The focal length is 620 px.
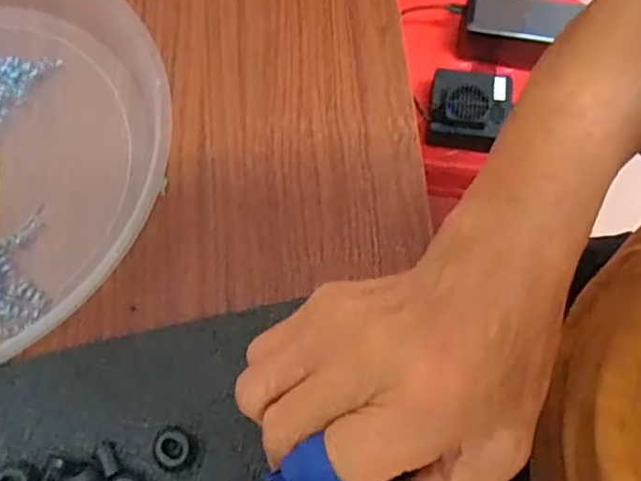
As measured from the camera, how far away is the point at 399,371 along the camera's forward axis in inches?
7.26

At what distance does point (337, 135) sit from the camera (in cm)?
33.1

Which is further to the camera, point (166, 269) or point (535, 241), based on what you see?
point (166, 269)

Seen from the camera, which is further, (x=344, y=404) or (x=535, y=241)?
(x=535, y=241)

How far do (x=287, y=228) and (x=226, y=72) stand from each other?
0.097 m

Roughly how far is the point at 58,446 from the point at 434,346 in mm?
176

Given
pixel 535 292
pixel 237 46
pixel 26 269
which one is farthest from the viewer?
pixel 237 46

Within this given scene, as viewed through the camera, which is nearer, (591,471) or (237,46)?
(591,471)

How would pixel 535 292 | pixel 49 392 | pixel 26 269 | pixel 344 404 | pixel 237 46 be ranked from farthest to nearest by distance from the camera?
pixel 237 46 > pixel 26 269 > pixel 49 392 > pixel 535 292 > pixel 344 404

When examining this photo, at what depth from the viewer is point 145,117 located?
1.061 ft

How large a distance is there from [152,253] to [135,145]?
0.058 m

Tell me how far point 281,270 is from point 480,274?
0.113 m

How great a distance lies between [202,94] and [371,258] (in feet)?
0.422

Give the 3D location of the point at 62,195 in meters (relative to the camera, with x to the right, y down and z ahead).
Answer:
(-0.132, -0.023, 0.316)

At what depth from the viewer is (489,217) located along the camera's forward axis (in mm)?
239

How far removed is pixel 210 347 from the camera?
282 millimetres

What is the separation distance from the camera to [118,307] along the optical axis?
0.973 feet

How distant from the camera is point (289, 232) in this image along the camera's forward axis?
12.31 inches

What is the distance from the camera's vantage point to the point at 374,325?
19.8cm

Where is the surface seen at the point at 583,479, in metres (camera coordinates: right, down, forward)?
(0.128, 0.117, 0.306)

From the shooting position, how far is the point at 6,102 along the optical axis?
0.328 metres

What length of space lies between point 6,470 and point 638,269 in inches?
13.02

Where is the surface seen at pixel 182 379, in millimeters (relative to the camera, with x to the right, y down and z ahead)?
(-62, 62, 278)
